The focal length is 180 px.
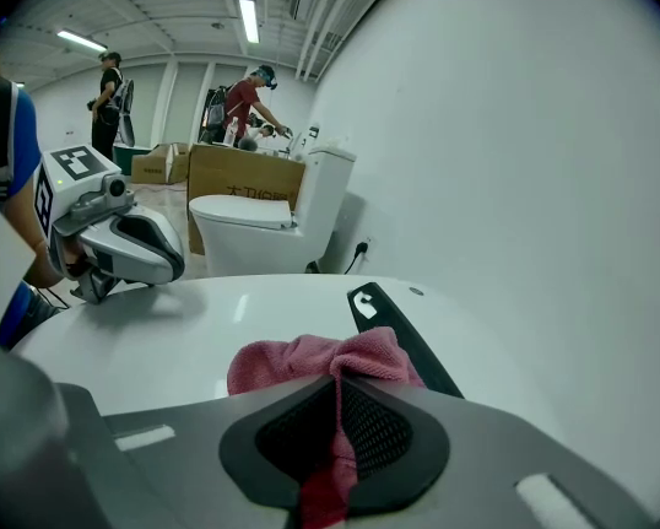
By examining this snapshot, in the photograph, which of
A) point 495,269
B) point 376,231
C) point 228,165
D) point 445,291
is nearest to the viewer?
point 495,269

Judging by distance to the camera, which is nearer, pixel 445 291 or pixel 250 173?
pixel 445 291

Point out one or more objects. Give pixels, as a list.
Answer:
- pink cloth [317, 362]

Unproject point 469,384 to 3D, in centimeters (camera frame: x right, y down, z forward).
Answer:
(12.0, 10.2, 11.6)

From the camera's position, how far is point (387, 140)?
633 millimetres

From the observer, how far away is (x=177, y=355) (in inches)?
4.85

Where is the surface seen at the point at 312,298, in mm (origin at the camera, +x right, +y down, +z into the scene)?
(-21, 41, 218)

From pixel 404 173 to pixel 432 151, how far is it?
114 mm

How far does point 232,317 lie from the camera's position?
0.570 feet

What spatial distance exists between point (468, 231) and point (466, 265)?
0.070m

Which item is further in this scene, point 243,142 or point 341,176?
point 243,142

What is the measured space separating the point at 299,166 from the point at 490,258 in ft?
3.135

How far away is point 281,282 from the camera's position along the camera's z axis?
0.783 feet

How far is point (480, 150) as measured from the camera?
29.1cm

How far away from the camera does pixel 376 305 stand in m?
0.202

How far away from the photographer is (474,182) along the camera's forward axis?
1.006ft

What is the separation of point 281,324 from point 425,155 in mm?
553

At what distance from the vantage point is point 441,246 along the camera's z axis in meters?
0.374
